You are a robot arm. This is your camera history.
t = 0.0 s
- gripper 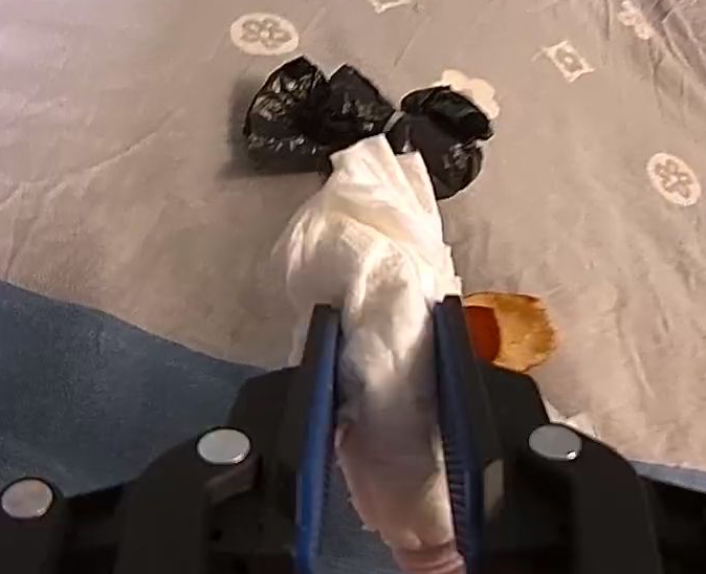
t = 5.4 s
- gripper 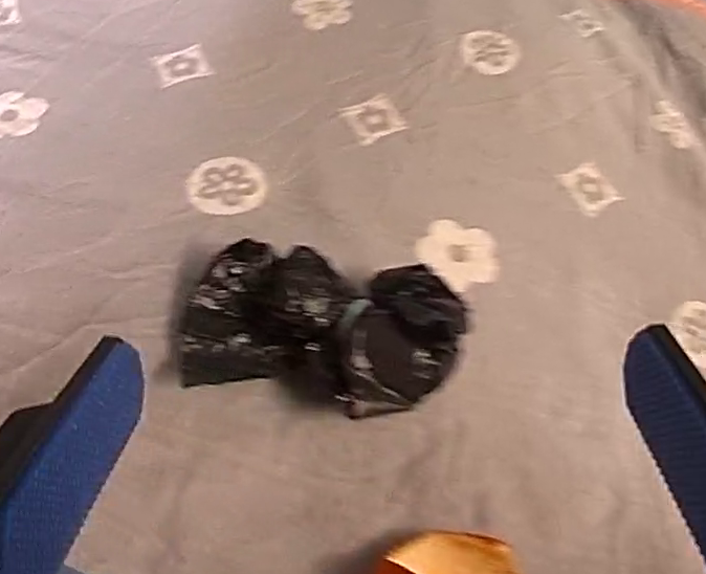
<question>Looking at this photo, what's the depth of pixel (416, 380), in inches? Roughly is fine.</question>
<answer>Pixel (416, 380) is at a depth of 11 inches.</answer>
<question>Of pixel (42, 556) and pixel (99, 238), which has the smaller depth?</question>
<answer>Out of pixel (42, 556) and pixel (99, 238), closest to the camera is pixel (42, 556).</answer>
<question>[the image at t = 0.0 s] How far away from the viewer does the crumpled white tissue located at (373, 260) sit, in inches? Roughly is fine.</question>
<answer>The crumpled white tissue located at (373, 260) sits 5 inches from the camera.</answer>
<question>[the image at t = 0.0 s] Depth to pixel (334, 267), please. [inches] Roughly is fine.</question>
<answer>Measured from the camera, pixel (334, 267) is 5 inches away.</answer>
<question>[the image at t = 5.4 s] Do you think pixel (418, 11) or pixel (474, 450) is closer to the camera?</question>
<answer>Weighing pixel (418, 11) against pixel (474, 450) for camera distance, the nearer is pixel (474, 450).</answer>
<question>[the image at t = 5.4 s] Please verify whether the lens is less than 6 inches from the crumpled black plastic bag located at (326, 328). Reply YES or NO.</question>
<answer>NO</answer>
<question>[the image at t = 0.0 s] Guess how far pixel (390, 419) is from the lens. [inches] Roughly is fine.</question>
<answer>Pixel (390, 419) has a depth from the camera of 4 inches.</answer>
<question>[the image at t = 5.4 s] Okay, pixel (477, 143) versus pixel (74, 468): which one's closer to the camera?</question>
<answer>Comparing pixel (477, 143) with pixel (74, 468), the nearer to the camera is pixel (74, 468).</answer>
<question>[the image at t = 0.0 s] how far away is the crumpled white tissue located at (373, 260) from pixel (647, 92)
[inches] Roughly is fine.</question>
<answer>Measured point to point, pixel (647, 92) and the crumpled white tissue located at (373, 260) are 17 inches apart.</answer>
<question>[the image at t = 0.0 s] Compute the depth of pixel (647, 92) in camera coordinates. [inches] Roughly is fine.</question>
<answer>The photo places pixel (647, 92) at a depth of 18 inches.</answer>
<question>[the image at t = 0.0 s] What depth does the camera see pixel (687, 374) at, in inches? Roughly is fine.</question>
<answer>The camera's distance to pixel (687, 374) comes out to 12 inches.</answer>
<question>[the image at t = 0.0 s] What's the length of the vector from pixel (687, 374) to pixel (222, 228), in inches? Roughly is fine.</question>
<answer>The actual distance between pixel (687, 374) and pixel (222, 228) is close to 10 inches.</answer>
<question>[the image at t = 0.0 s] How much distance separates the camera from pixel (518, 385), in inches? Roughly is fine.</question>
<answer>The distance between the lens and pixel (518, 385) is 4 inches.</answer>
